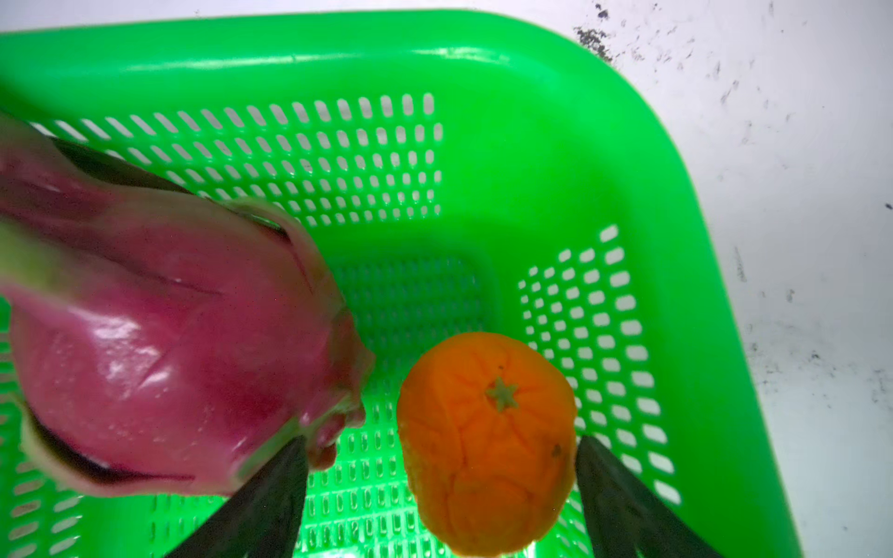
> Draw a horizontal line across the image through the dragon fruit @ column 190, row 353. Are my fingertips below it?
Yes.
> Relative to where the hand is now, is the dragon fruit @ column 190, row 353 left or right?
Going by the photo, left.
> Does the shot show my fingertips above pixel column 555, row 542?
Yes.
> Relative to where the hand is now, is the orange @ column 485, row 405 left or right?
Going by the photo, right.
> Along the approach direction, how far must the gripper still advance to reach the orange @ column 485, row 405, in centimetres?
Approximately 1.0 cm.
